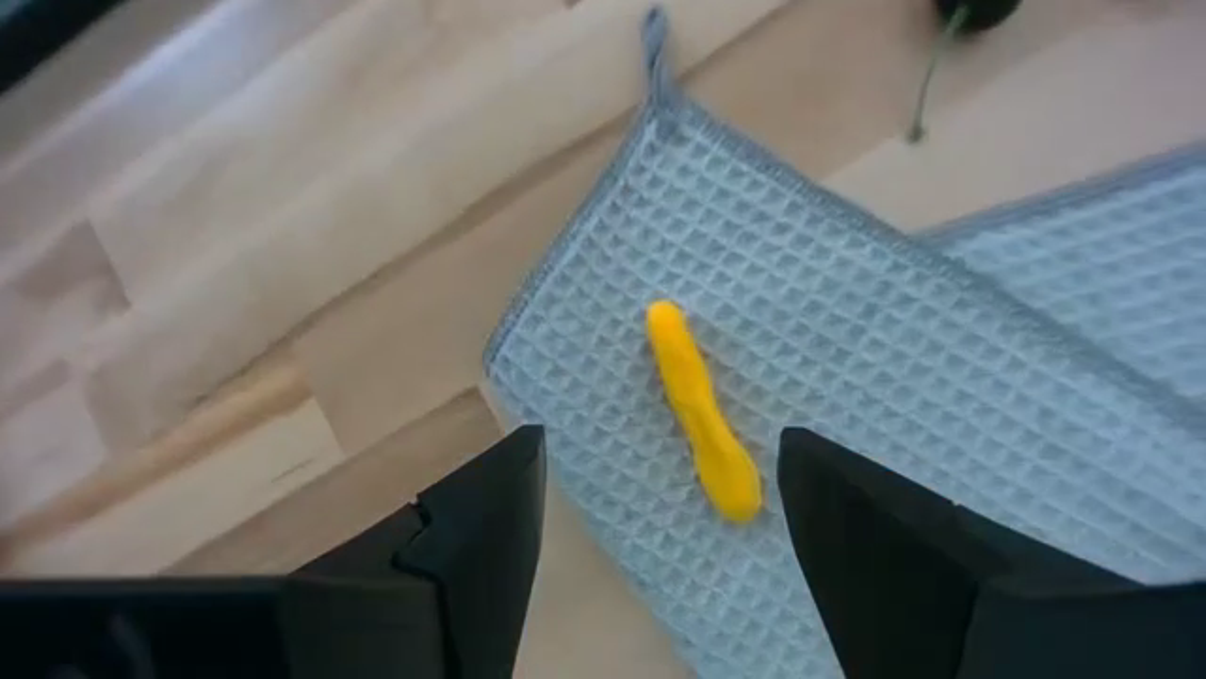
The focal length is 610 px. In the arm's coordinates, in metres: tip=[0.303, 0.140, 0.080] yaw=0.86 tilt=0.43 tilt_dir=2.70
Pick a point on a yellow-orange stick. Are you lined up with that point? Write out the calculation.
Yellow-orange stick: pixel (701, 410)
Where the gripper would land: (675, 417)
Gap right in the image ≈ 0.009 m
Gap up in the image ≈ 0.003 m
Image right, in the arm's axes = (cos(yaw), sin(yaw)) = (cos(0.86), sin(0.86)) = (0.652, 0.758)
Image up, in the arm's axes = (-sin(yaw), cos(yaw)) = (-0.758, 0.652)
Move = gap right × image right + gap up × image up = 0.009 × (0.652, 0.758) + 0.003 × (-0.758, 0.652) = (0.004, 0.009) m
Goal = tip + move = (0.303, 0.140) + (0.004, 0.009) = (0.307, 0.149) m
Length of the move = √(0.004² + 0.009²) = 0.010 m
Lined up (within 0.02 m)? 0.010 < 0.02, so yes
